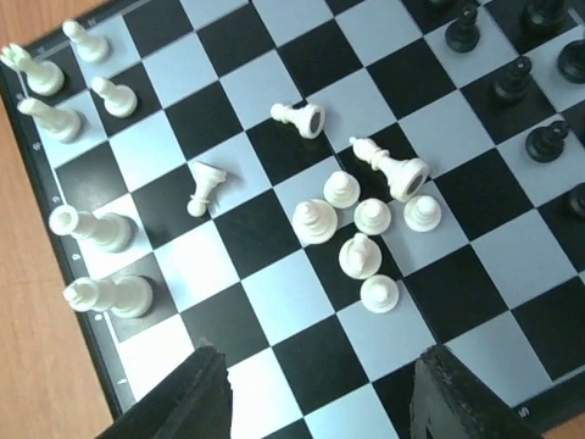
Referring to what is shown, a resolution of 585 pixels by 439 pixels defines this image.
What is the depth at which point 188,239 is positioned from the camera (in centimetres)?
22.3

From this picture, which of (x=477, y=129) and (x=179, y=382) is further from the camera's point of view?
(x=477, y=129)

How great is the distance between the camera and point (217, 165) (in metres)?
0.23

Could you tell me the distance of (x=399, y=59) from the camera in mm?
220

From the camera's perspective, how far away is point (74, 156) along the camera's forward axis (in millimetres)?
243

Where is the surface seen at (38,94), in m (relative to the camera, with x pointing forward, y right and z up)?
(0.253, -0.133, 0.066)

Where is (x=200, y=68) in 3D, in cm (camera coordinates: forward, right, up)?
(23.9, -4.6, 7.5)

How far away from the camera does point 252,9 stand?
0.24 meters

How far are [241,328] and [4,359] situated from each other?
0.429 feet

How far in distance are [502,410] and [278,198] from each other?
0.16m

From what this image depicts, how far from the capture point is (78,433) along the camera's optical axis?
234 mm

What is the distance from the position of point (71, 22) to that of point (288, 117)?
116 mm

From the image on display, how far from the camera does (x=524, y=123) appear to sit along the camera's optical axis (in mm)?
204

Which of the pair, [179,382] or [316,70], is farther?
[316,70]

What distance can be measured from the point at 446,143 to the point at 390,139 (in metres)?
0.03

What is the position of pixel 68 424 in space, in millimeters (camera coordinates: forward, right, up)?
(236, -107, -98)

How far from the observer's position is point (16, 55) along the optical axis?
22.9 centimetres

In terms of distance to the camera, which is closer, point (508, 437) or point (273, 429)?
point (508, 437)

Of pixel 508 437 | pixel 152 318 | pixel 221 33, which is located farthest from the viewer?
pixel 221 33

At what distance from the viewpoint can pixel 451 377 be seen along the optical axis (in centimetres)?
7.4

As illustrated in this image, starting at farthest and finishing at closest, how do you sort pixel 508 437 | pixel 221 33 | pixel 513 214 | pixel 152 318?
pixel 221 33 > pixel 152 318 > pixel 513 214 > pixel 508 437

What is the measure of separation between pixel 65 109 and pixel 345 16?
0.15 m

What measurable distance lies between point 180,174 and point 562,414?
0.19 m
